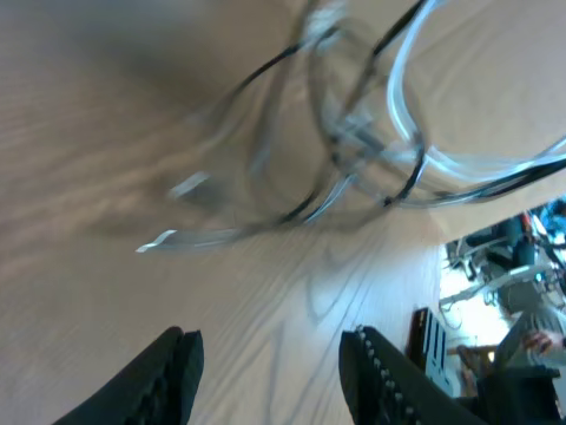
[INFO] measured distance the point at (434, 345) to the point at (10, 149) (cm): 58.3
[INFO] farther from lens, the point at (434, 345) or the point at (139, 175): point at (434, 345)
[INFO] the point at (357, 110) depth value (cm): 87.9
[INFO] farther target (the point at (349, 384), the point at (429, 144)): point at (429, 144)
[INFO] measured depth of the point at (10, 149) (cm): 26.1
